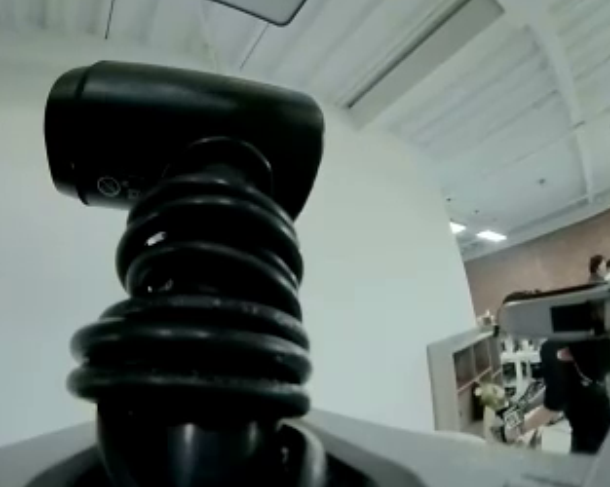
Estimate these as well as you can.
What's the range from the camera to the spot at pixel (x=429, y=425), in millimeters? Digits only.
1524
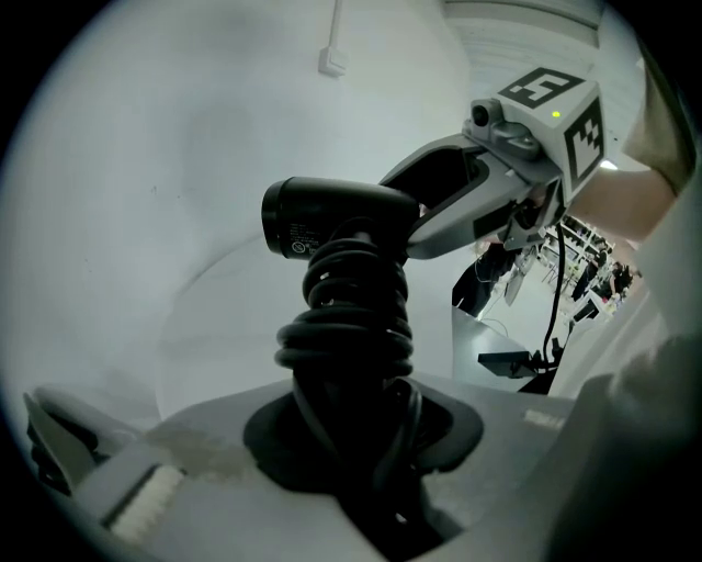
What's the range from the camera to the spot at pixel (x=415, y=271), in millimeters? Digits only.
414
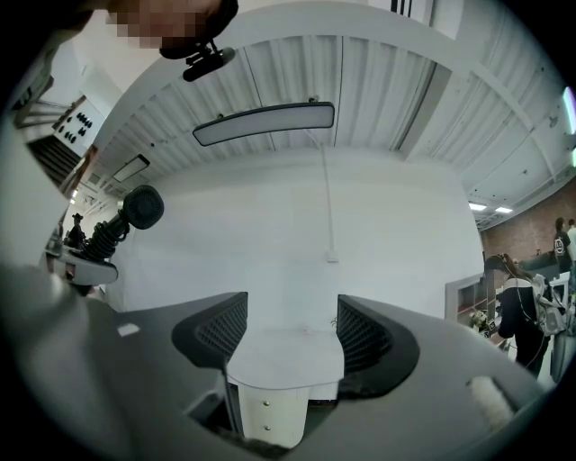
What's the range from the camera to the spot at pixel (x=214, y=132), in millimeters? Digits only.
901
